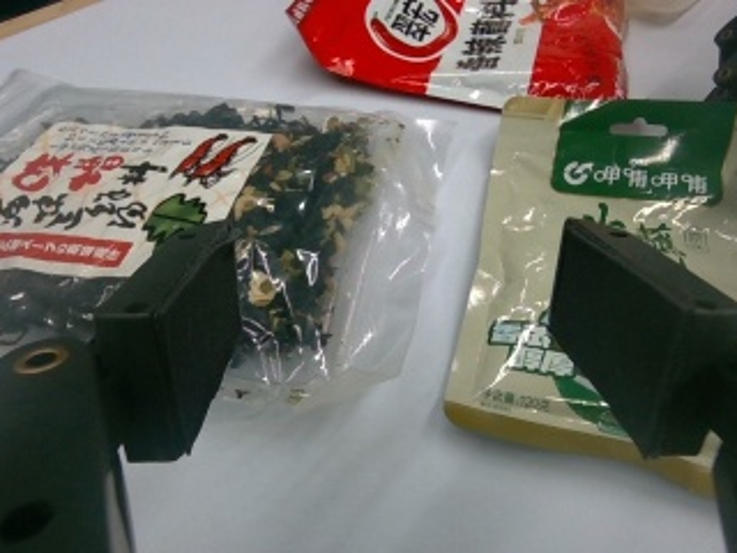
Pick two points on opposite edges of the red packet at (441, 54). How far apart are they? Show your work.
True size ≈ 18.5 cm
Endpoints: (312, 54), (620, 54)
Apparent size = 620 − 312 = 308 px
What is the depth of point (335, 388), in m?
0.173
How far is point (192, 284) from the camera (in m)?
0.084
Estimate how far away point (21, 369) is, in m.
0.070
